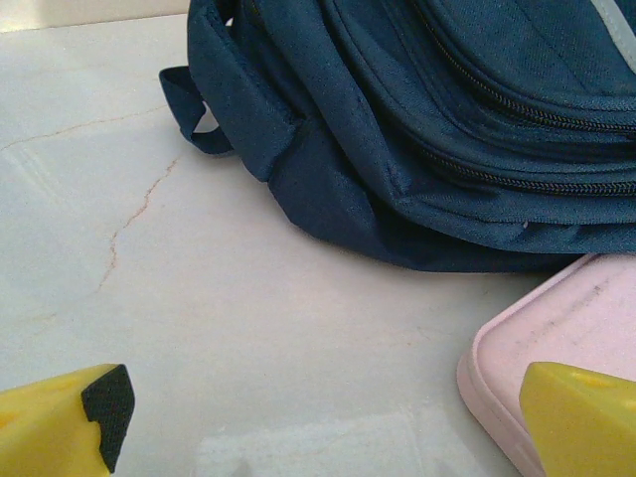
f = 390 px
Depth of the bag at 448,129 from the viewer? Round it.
Around 14 cm.
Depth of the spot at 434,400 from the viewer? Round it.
Around 14 cm.
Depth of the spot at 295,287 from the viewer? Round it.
Around 18 cm.
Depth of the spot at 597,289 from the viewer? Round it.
Around 14 cm.
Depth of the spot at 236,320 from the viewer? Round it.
Around 17 cm.
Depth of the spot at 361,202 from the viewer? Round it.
Around 16 cm.
